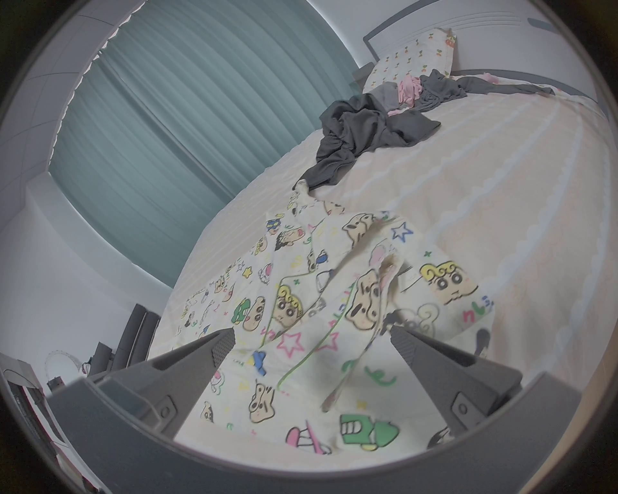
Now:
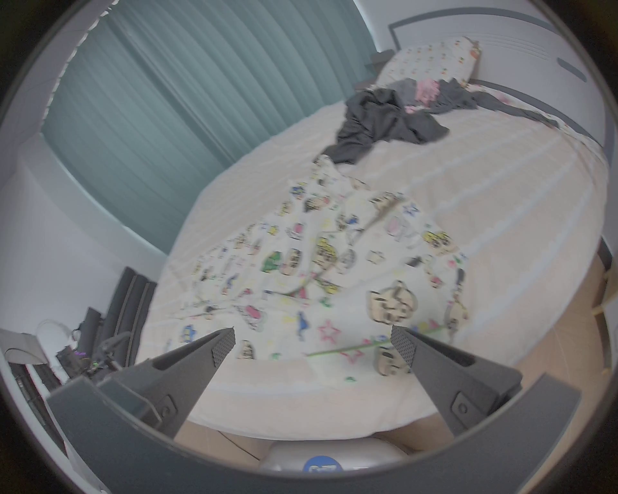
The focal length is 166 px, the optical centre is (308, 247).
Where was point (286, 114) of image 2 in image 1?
[279, 145]
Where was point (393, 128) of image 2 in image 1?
[375, 135]
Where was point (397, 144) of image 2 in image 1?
[383, 152]
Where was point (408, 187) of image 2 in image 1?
[397, 201]
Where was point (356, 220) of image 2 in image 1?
[326, 257]
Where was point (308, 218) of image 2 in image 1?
[277, 258]
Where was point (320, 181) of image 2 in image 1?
[293, 211]
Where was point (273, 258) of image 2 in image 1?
[242, 306]
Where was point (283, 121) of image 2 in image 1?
[277, 152]
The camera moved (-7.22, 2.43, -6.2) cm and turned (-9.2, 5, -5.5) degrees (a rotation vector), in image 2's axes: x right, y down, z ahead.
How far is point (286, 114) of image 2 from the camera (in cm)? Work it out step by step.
Match in image 1: (279, 145)
Lens distortion: too large to triangulate
Estimated depth ≈ 117.0 cm
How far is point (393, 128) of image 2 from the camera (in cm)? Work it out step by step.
Match in image 1: (375, 135)
Lens distortion: too large to triangulate
Estimated depth ≈ 34.8 cm
